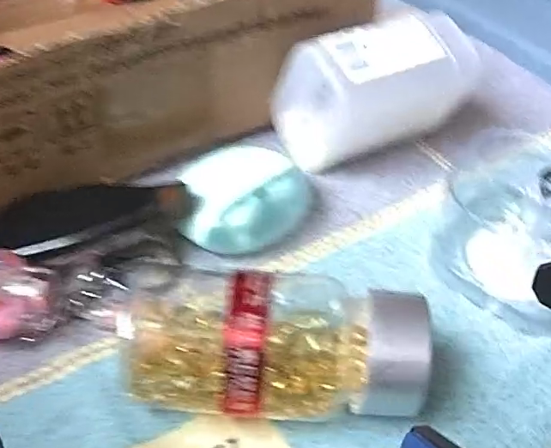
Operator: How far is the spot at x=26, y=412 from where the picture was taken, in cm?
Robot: 20 centimetres
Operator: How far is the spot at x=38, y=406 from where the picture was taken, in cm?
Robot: 20 centimetres
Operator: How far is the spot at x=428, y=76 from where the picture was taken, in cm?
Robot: 27 centimetres
